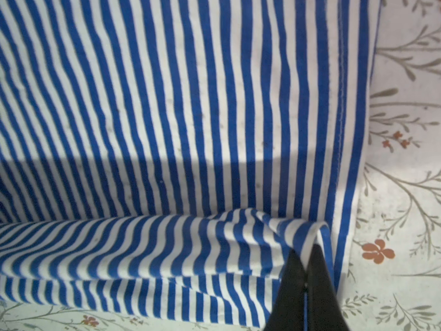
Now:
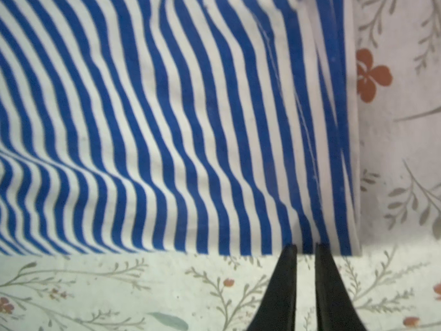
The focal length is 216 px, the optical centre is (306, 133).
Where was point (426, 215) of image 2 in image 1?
[401, 321]
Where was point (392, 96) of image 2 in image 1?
[393, 263]
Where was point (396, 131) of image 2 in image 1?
[391, 280]
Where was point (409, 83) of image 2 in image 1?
[404, 260]
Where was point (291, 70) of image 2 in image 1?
[333, 243]
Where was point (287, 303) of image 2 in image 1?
on the gripper
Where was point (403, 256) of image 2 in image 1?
out of view
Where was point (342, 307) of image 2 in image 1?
on the gripper
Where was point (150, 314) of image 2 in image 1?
out of view
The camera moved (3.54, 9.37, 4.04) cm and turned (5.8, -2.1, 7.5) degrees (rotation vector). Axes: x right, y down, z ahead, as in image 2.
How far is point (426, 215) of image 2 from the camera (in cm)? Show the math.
Match in image 1: (401, 321)
Lens distortion: small, but non-square pixels can throw off triangulation
Depth: about 9.5 cm
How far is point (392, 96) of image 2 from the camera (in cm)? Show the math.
Match in image 1: (393, 263)
Lens distortion: small, but non-square pixels can throw off triangulation
Depth: about 8.3 cm
